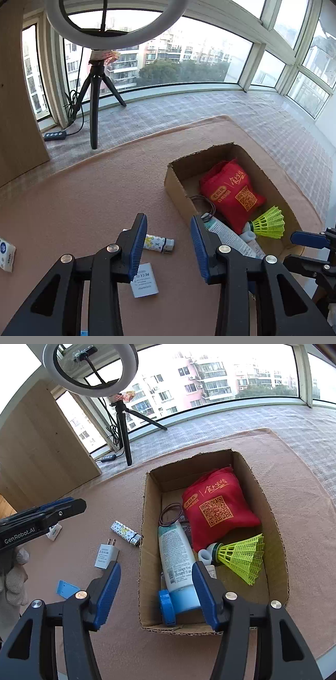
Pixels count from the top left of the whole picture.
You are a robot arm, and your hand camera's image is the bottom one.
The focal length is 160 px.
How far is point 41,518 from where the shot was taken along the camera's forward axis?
0.367 ft

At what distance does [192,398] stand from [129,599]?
2.084 ft

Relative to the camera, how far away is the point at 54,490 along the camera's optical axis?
0.504 m

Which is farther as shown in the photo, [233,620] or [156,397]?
[156,397]

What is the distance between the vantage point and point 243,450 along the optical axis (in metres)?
0.333

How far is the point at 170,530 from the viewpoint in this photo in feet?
0.804

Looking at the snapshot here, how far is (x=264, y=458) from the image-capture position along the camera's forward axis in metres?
0.301

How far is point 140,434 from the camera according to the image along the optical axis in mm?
533

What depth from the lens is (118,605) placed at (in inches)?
9.04

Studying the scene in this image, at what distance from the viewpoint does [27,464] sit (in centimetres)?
40.4

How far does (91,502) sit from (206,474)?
32.2 centimetres

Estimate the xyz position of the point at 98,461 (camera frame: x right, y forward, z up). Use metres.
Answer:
(-0.268, 0.560, 0.205)

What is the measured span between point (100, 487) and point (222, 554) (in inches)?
15.28

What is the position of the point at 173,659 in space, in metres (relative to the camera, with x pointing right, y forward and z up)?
(0.013, 0.155, -0.208)

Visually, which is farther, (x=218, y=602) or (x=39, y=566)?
(x=39, y=566)

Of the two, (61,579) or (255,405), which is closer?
(61,579)

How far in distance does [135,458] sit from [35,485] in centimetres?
43.3
